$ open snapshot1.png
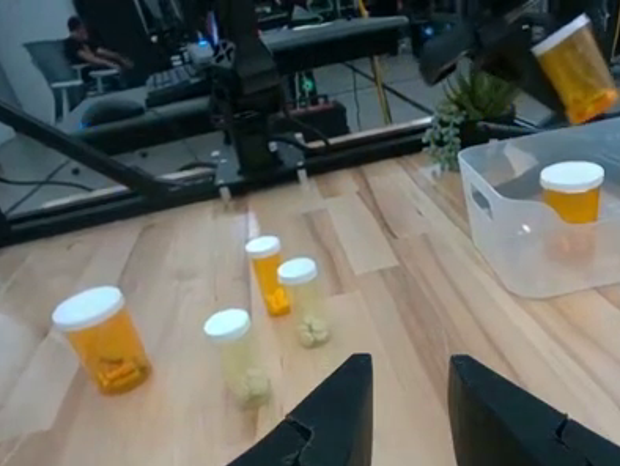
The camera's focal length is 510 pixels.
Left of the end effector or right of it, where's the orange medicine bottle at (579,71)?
Right.
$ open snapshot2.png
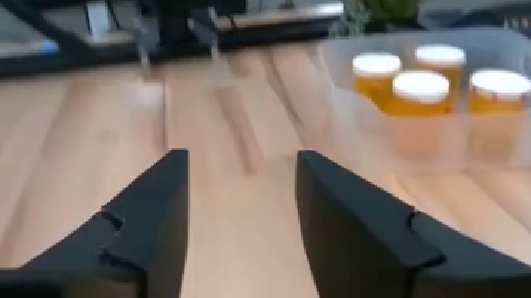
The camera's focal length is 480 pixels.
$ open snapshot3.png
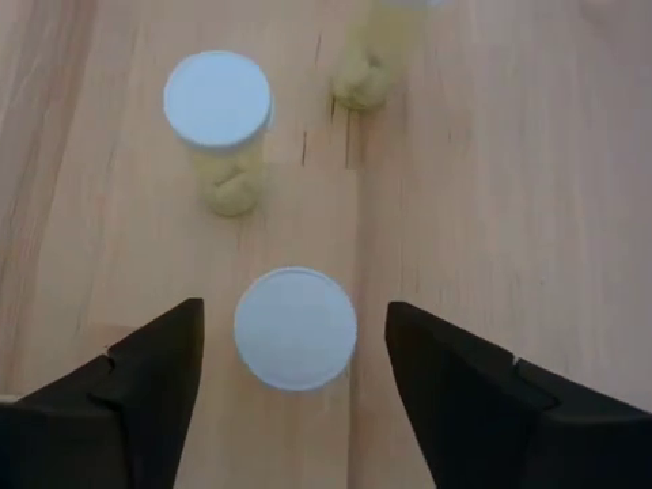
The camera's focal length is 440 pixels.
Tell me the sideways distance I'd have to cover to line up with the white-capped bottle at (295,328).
0.3 centimetres left.
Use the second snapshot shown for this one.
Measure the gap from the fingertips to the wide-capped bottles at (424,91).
33.1 centimetres.
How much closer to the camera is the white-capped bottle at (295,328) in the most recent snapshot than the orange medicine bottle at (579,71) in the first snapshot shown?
27.4 centimetres.
